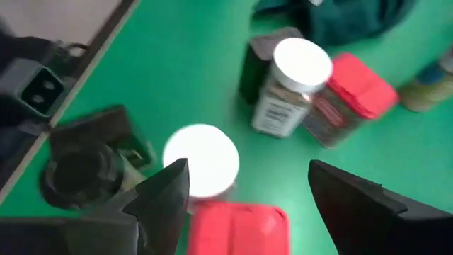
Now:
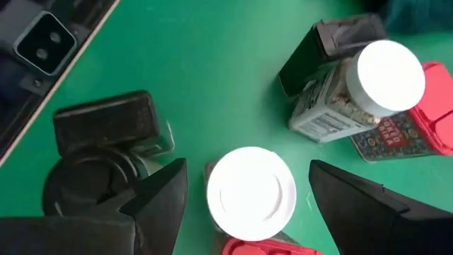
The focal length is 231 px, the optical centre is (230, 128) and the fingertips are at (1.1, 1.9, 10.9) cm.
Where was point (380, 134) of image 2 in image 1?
[326, 118]
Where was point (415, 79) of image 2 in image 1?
[322, 61]
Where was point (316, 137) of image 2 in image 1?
[277, 132]
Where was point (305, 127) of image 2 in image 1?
[265, 125]
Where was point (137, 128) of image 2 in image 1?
[115, 130]
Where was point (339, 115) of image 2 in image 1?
[278, 101]
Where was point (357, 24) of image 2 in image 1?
[280, 36]
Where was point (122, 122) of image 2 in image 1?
[104, 128]
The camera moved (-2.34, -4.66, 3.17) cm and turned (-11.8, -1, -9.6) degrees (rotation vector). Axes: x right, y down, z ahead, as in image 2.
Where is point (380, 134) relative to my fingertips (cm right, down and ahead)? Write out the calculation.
Match in image 1: (326, 118)
Lens distortion: small
Corrected for the turn = (326, 118) rotated by (11.8, 1, 9.6) degrees = (337, 86)
Parallax in y = 86 - 134 = -48 px
Pixels from centre = 86 - 128 = -42 px
Depth = (focal length × move down - pixels from centre × move ahead) / parallax = (231 × (-4.66) - (-42) × 3.17) / (-48) = (-1076.46 - (-133.14)) / (-48) = -943.32 / (-48) = 19.7 cm
Right of the camera = (x - centre x) × depth / focal length = (380 - 230) × 19.7 / 231 = 12.8 cm
Down from the camera = (y - centre y) × depth / focal length = (134 - 128) × 19.7 / 231 = 0.5 cm
From the fingertips = (right, down, depth) - fingertips = (12.8, 0.5, 19.7) - (1.1, 1.9, 10.9) = (11.7, -1.4, 8.8) cm
If I closed now, would that point be between the fingertips? no
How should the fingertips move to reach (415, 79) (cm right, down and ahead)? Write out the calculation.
Match in image 1: (322, 61)
Lens distortion: small
Corrected for the turn = (322, 61) rotated by (11.8, 1, 9.6) degrees = (349, 24)
Parallax in x = 349 - 415 = -66 px
Pixels from centre = 349 - 230 = 119 px
Depth = (focal length × move right - pixels from centre × move ahead) / parallax = (231 × (-2.34) - 119 × 3.17) / (-66) = (-540.54 - 377.23) / (-66) = -917.77 / (-66) = 13.9 cm
Right of the camera ≈ 11.3 cm
Down from the camera ≈ -3.0 cm
From the fingertips = (right, down, depth) - fingertips = (11.3, -3.0, 13.9) - (1.1, 1.9, 10.9) = (10.2, -4.9, 3.0) cm
If I closed now, would that point be between the fingertips? no
